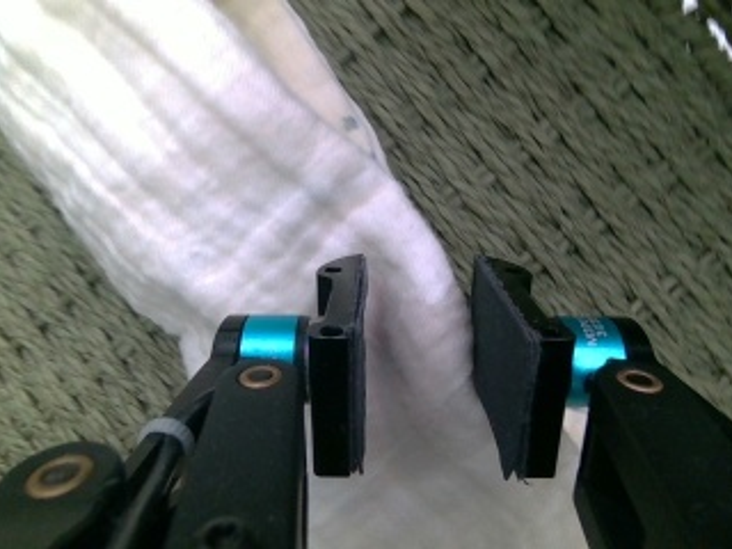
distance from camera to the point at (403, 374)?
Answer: It's roughly 4.4 inches from the lens.
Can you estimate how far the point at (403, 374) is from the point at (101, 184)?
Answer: That's roughly 3.2 inches.
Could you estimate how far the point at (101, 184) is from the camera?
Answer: Around 4.5 inches.
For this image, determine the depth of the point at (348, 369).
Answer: It's 3.0 inches away.
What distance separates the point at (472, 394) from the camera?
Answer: It's 4.3 inches away.
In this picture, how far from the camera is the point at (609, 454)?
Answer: That's 2.6 inches.
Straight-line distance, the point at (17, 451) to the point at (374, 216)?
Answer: They're about 5.1 inches apart.
